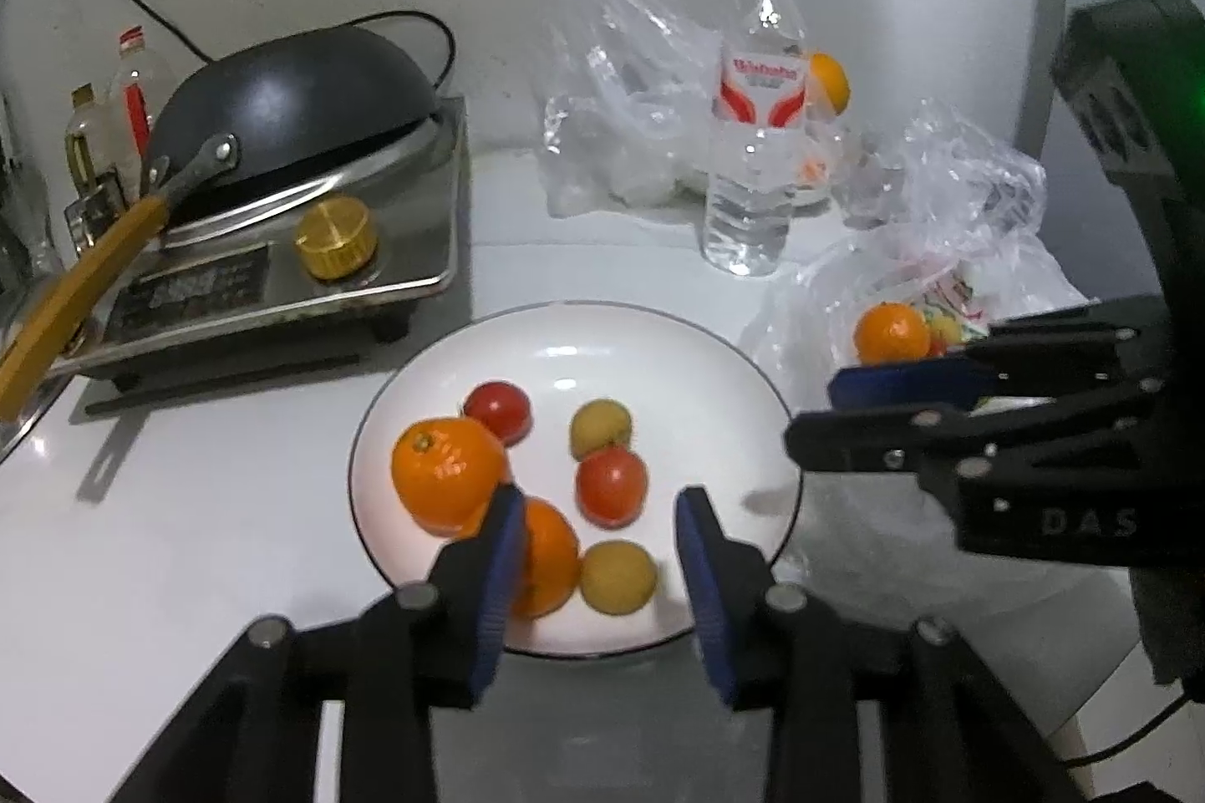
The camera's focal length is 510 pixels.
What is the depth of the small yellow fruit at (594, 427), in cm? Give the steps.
Actual span ≈ 2.6 cm
Endpoints: (569, 435), (631, 417)
Span in pixels = √((631 − 569)² + (435 − 417)²) = 65 px
Distance = focal length × actual span ÷ span in pixels = 510 × 2.6 ÷ 65 = 20.4 cm
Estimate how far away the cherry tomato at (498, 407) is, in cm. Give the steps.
Actual span ≈ 2.9 cm
Endpoints: (474, 389), (529, 429)
Span in pixels = √((529 − 474)² + (429 − 389)²) = 68 px
Distance = focal length × actual span ÷ span in pixels = 510 × 2.9 ÷ 68 = 21.8 cm
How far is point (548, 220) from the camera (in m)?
0.421
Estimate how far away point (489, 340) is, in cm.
24.8
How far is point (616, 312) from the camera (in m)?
0.257
